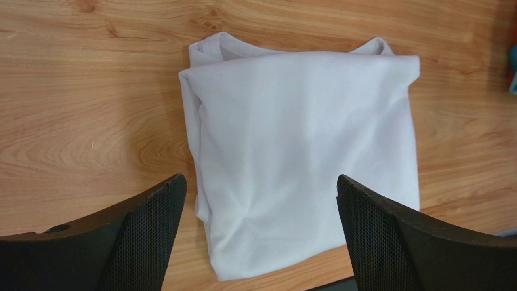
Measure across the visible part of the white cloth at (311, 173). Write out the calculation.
Physical size ≈ 18.7 cm
Endpoints: (297, 52), (321, 252)
Apparent size = √((321 − 297)² + (252 − 52)²) = 201 px
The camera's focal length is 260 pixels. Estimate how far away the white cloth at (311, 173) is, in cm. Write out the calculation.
Depth = focal length × physical size / apparent size = 260 × 18.7 / 201 = 24.2 cm
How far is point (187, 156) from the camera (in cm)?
22.3
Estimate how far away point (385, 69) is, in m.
0.258
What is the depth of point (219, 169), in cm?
21.3
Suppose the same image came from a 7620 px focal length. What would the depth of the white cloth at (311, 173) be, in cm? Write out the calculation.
Depth = focal length × physical size / apparent size = 7620 × 18.7 / 201 = 708.9 cm
